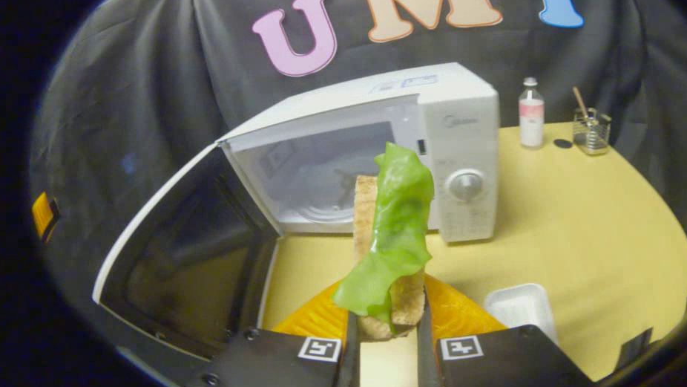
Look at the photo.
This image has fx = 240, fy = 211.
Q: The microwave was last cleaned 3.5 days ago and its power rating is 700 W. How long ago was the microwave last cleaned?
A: The microwave was last cleaned 3.5 days ago.
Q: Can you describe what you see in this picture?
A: Your gripper is holding bread with a green leaf on it in front of an open white microwave on a yellowish table, with a bottle, a small metal container and a white tray nearby.
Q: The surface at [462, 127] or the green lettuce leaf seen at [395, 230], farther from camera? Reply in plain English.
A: Of the surface at [462, 127] and the green lettuce leaf seen at [395, 230], the more remote from the camera is the surface at [462, 127].
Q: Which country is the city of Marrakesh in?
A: Marrakesh is in Morocco.
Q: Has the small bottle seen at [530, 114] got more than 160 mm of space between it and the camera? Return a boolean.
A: true
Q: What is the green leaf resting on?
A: The green leaf is resting on a piece of bread held in your gripper.
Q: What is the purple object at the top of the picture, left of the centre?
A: It is a purple letter U on the dark cloth backdrop.
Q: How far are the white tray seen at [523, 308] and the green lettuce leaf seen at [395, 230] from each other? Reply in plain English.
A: The estimated distance from the green lettuce leaf seen at [395, 230] to the white tray seen at [523, 308] is 267 mm.
